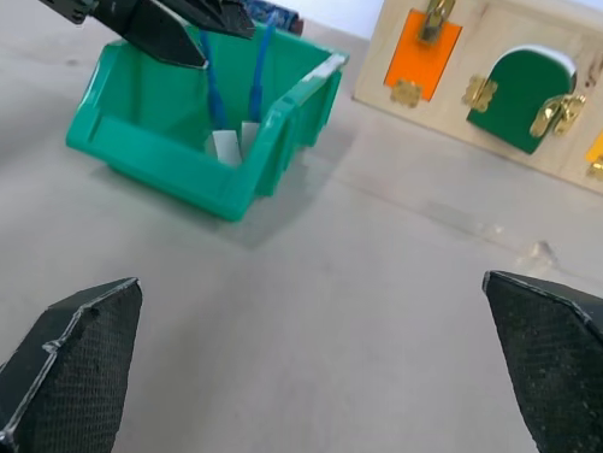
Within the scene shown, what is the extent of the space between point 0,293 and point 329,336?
15.3 centimetres

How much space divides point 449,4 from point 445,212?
0.629 feet

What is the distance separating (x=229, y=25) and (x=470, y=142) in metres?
0.294

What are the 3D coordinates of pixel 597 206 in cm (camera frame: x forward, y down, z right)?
(42.9, -1.7, 25.7)

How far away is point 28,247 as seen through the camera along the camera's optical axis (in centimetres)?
22.8

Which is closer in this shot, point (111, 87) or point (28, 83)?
point (111, 87)

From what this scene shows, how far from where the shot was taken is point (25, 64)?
0.370 meters

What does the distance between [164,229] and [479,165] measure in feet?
0.977

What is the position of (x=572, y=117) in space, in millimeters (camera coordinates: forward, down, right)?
(430, -95, 235)

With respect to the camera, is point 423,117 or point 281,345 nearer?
point 281,345

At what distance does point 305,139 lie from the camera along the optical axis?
0.363 m

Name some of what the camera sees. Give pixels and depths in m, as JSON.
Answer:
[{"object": "small teal-green plastic bin", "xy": [193, 178], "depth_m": 0.263}]

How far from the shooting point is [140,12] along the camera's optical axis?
0.824 feet

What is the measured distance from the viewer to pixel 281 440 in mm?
185

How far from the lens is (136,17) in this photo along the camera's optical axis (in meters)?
0.252

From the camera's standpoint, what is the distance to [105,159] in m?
0.261

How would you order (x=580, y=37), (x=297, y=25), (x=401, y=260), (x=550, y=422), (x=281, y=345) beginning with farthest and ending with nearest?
(x=297, y=25) → (x=580, y=37) → (x=401, y=260) → (x=281, y=345) → (x=550, y=422)

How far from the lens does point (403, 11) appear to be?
43.3 centimetres
